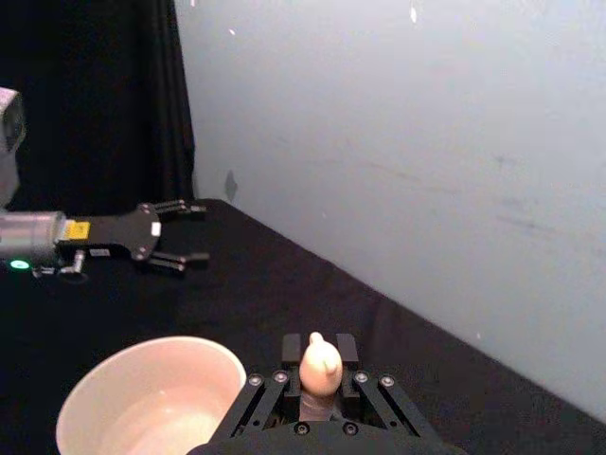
Of the spot at pixel [482, 228] and the spot at pixel [351, 427], the lower depth value goes to the spot at pixel [351, 427].
Along the camera's viewing axis, the spot at pixel [358, 102] is five hundred eight millimetres out.
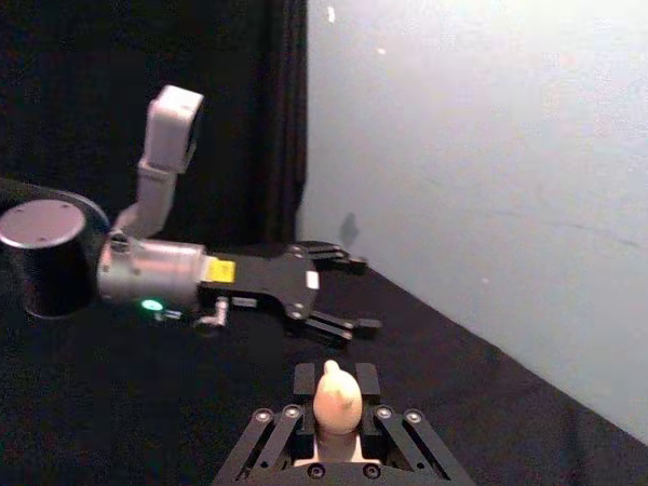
Of the spot at pixel [542, 14] and the spot at pixel [49, 58], the lower depth value goes to the spot at pixel [542, 14].
Along the camera's viewing axis, the spot at pixel [226, 89] is nine hundred millimetres out.
